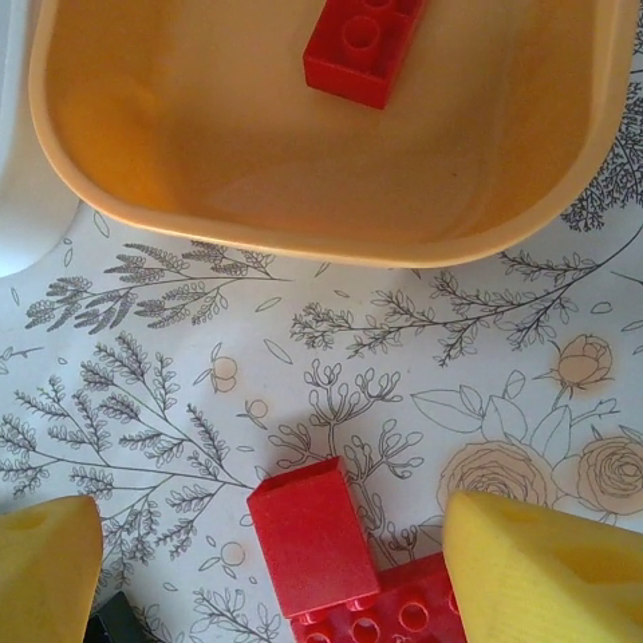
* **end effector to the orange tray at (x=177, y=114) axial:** 15.9 centimeters.
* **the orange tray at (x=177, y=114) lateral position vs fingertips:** Left 3.6 centimeters.
